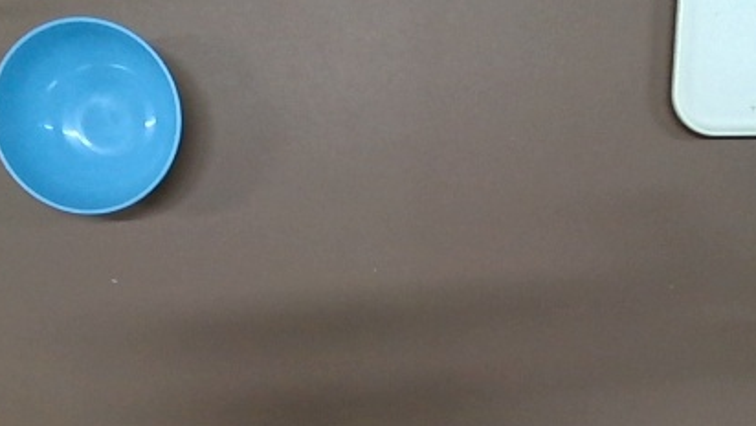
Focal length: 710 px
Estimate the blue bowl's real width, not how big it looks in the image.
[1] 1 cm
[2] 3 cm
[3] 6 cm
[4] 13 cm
4

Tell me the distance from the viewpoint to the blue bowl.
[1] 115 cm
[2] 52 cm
2

